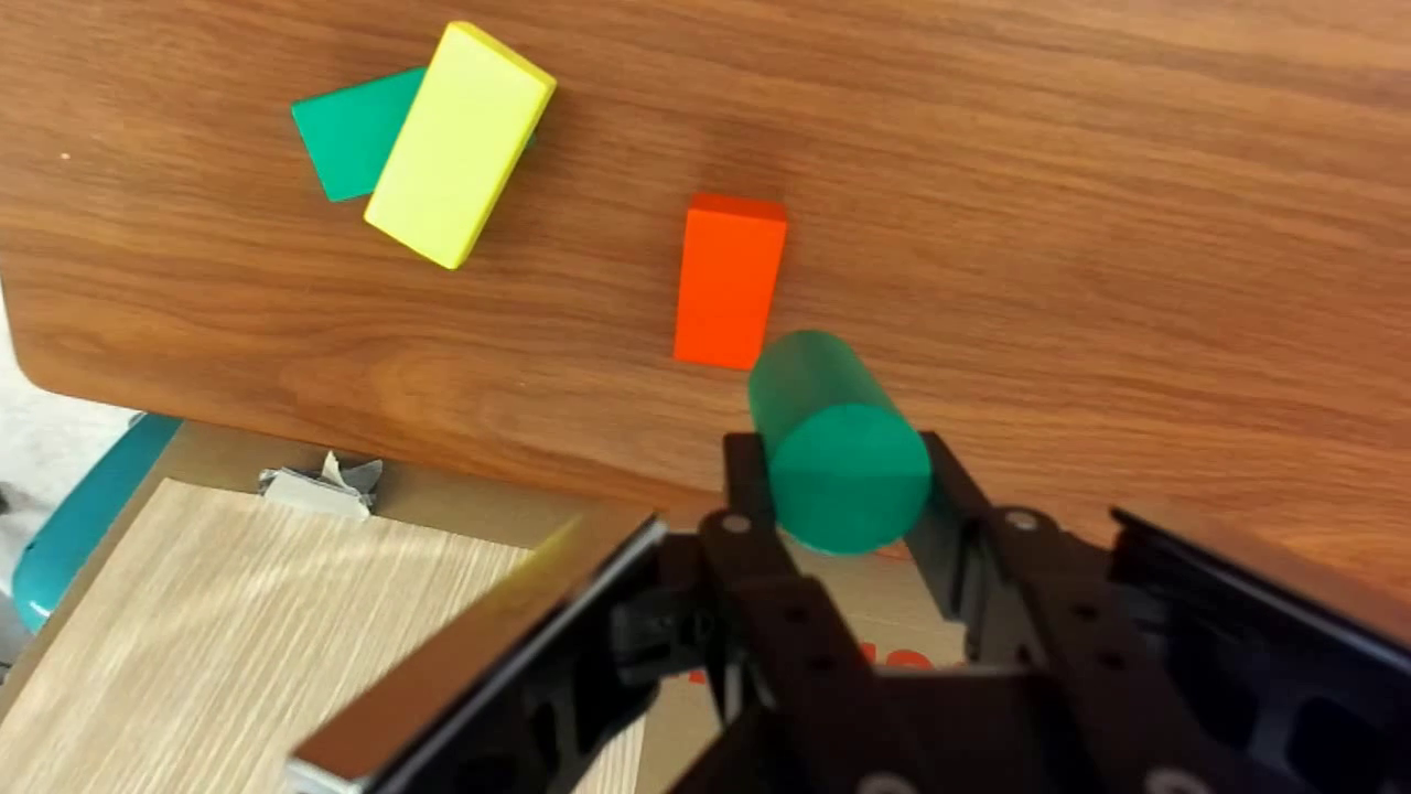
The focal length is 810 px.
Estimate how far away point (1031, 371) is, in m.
0.28
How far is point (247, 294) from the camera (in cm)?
29.1
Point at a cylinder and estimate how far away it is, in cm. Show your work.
Position in the image: (849, 479)
Opposite edges: (765, 458), (910, 423)
Size in pixels = sqrt((910 - 765)**2 + (458 - 423)**2) = 149 px
Actual size ~ 2.7 cm
Depth = focal length * actual size / size in pixels = 810 * 2.7 / 149 = 14.7 cm
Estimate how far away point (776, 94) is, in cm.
24.6
